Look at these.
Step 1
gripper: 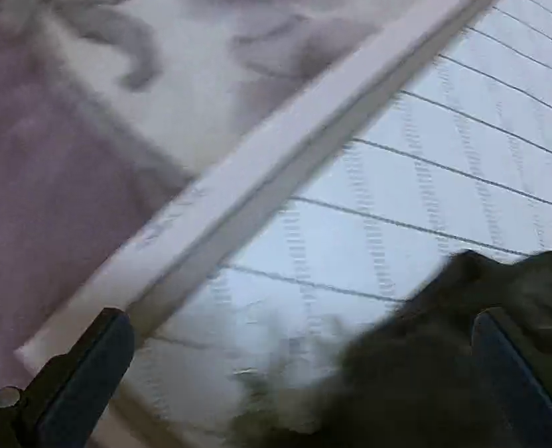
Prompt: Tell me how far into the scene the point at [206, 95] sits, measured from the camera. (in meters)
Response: 0.293

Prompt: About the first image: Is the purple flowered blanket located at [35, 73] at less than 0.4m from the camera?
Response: Yes

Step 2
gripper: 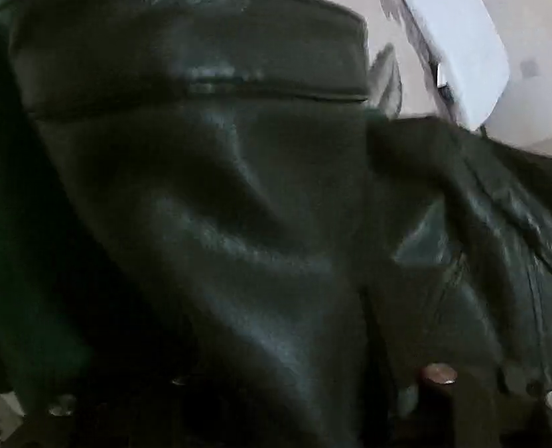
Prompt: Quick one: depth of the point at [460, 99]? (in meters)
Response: 0.799

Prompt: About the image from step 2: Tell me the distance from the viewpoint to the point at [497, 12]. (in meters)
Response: 0.956

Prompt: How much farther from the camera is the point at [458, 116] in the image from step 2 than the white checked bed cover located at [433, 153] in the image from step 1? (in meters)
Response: 0.505

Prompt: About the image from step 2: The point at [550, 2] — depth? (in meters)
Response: 0.871

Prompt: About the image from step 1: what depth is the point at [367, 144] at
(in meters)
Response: 0.308

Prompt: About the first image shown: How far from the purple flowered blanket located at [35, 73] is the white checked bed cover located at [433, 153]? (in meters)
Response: 0.340

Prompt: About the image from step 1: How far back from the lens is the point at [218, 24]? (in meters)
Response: 0.308

